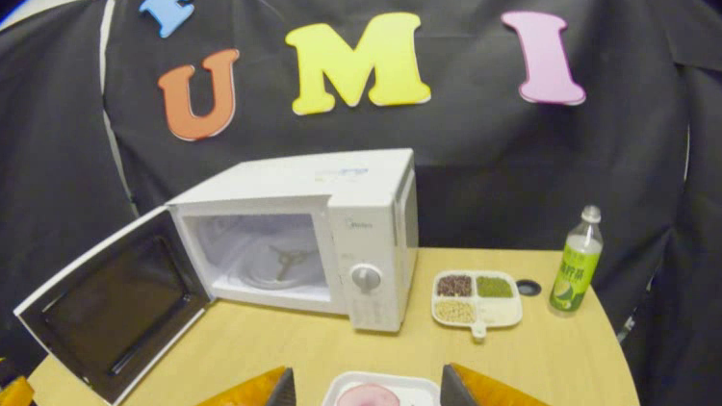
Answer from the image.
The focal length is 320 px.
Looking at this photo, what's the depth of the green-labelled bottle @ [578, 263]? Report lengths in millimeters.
375
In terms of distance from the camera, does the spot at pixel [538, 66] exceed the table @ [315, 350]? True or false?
true
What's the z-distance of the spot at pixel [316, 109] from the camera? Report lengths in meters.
0.773
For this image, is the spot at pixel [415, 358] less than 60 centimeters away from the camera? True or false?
true
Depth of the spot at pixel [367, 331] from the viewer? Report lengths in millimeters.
467
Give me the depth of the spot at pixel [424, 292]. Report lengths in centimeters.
54.8
